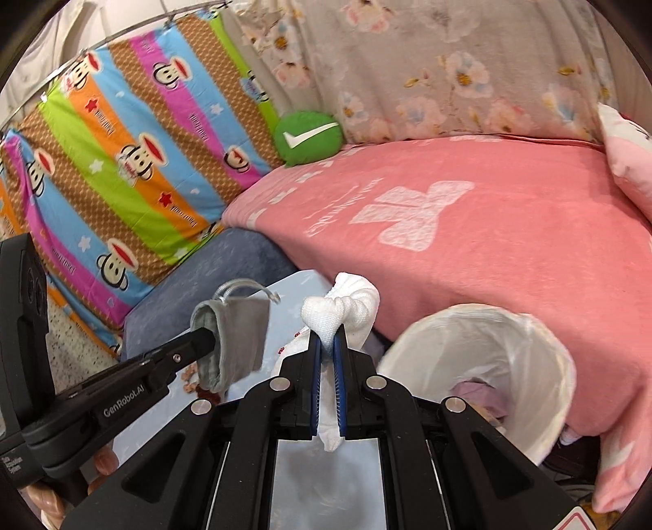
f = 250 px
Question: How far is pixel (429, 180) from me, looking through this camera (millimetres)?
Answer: roughly 577 millimetres

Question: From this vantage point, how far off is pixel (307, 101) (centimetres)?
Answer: roughly 107.9 centimetres

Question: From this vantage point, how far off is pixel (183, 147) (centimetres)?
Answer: roughly 86.1 centimetres

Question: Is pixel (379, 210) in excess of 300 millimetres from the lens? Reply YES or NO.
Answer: YES

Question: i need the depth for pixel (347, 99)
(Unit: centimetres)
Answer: roughly 92.7 centimetres

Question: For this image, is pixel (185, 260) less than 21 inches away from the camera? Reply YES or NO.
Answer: NO

